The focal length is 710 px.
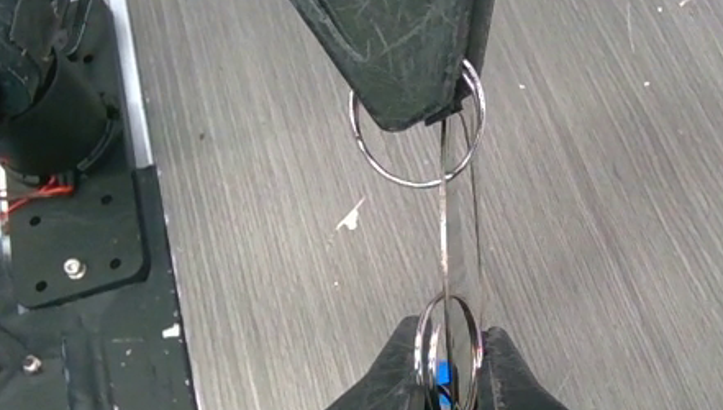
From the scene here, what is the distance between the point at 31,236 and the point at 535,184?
10.92 inches

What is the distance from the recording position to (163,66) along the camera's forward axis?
1.528 feet

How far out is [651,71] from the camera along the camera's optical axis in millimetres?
404

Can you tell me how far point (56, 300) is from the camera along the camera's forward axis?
0.399 metres

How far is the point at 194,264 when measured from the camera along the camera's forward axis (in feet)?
1.317

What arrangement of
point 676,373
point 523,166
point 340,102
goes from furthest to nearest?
point 340,102, point 523,166, point 676,373

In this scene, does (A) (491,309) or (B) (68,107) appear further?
(B) (68,107)

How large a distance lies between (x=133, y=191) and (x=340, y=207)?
4.57 inches

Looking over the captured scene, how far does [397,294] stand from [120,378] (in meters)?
0.148

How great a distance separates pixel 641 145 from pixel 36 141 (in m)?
0.321

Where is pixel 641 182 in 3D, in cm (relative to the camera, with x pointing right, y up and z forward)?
(15.4, 1.3, 37.5)

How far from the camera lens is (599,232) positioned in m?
0.366

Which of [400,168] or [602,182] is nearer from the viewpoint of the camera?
[602,182]

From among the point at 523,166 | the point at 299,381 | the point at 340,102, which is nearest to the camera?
the point at 299,381

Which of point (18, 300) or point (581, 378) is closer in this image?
point (581, 378)

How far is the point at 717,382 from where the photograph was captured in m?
0.321

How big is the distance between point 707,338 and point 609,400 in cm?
6.0

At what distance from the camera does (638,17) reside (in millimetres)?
422

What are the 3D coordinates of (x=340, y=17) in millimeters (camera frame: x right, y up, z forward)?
(-3, 27, 108)

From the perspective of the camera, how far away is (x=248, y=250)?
1.310ft

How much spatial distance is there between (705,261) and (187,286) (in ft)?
0.906

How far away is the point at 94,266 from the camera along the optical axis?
0.403 m

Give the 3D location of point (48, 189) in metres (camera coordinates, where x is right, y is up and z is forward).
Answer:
(-0.171, 0.007, 0.424)
